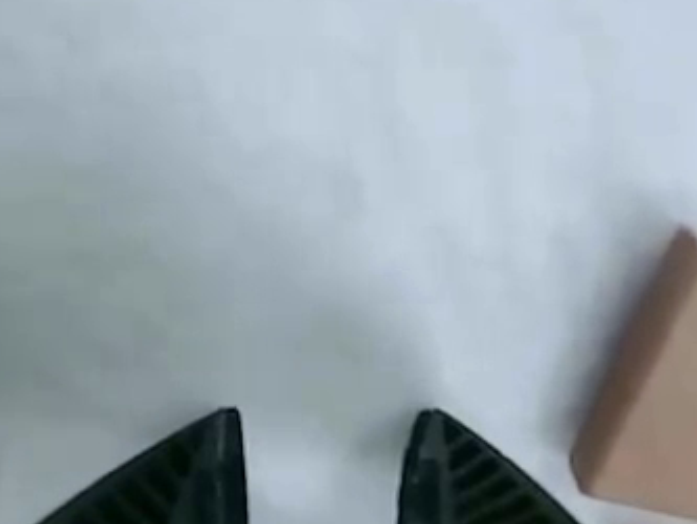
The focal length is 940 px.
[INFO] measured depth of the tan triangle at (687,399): 111 mm.
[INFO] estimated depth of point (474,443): 113 mm.
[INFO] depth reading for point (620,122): 105 mm.
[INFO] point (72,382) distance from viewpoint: 120 mm.
